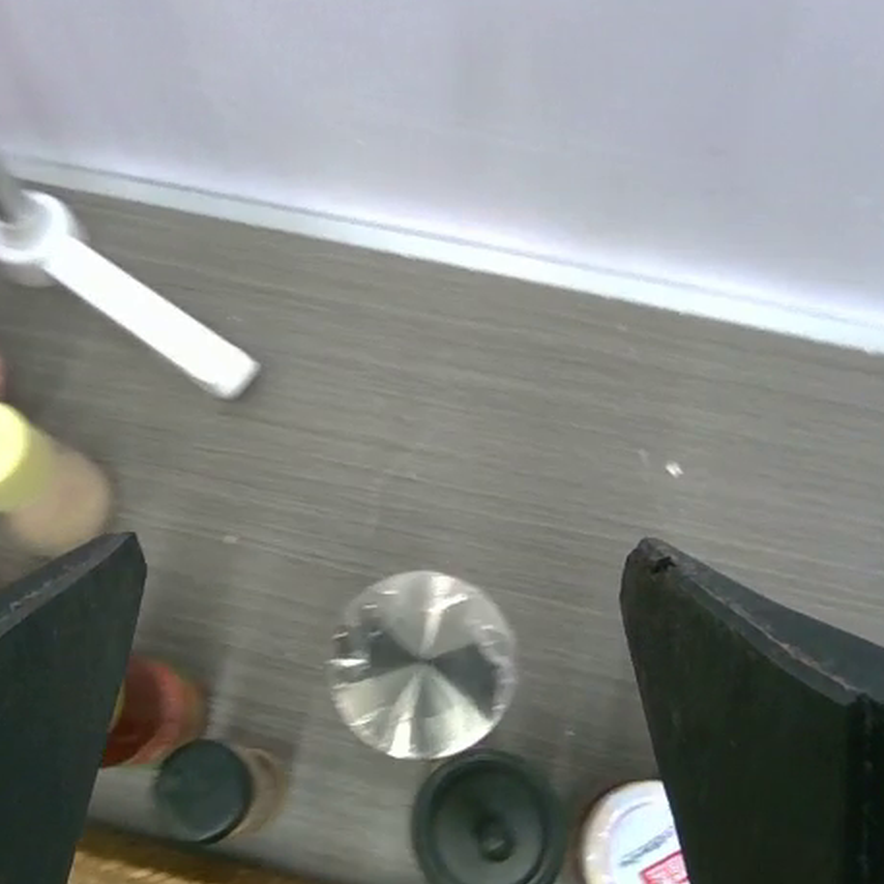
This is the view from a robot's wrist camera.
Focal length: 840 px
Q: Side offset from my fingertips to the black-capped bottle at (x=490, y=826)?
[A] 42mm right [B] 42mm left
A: A
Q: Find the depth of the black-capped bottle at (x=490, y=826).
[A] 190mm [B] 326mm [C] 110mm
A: B
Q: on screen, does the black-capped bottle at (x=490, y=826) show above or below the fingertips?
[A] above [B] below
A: B
